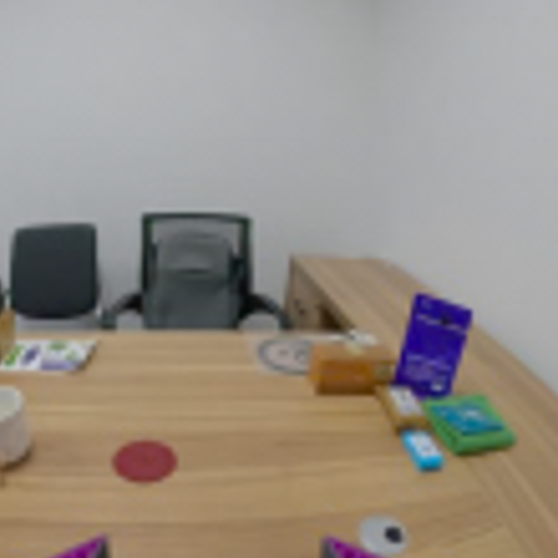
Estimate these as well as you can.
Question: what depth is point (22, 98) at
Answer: 1.64 m

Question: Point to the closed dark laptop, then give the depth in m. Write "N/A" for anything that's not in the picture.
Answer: N/A

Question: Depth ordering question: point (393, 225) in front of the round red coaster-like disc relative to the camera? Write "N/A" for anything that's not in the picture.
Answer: no

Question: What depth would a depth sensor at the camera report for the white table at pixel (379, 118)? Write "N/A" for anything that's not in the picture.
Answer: N/A

